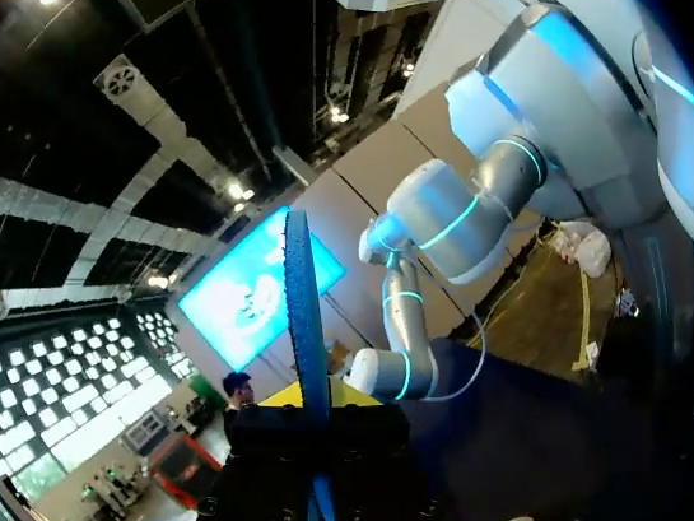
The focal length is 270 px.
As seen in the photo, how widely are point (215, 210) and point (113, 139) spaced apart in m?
4.197

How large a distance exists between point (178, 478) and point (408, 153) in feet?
13.508

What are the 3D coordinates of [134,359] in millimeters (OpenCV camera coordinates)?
(-6240, 2895, 5715)

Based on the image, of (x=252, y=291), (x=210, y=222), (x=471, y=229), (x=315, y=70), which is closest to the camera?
(x=471, y=229)

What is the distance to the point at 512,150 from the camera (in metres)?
0.387

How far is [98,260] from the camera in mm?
4105

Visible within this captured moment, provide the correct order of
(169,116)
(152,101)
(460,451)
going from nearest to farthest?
(460,451) < (152,101) < (169,116)

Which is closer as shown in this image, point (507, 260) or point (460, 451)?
point (460, 451)

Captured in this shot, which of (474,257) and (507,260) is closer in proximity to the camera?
(474,257)

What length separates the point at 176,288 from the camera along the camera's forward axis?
7448 millimetres

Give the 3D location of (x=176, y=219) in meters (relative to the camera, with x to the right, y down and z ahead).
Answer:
(-4.357, -1.111, 5.885)

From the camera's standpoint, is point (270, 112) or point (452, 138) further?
point (270, 112)

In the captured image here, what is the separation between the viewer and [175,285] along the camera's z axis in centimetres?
738.0

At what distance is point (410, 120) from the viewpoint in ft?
7.248

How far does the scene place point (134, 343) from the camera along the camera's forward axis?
605.6 cm

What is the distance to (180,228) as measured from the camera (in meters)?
5.881

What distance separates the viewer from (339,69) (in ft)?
18.238

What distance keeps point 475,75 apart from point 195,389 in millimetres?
8382

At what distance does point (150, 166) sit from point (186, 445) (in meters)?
4.595

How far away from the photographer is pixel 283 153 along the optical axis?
658.5cm

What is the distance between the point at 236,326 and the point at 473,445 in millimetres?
1574

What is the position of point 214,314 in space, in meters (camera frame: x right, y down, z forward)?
(-0.885, 0.355, 1.626)

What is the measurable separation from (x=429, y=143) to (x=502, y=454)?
7.892ft
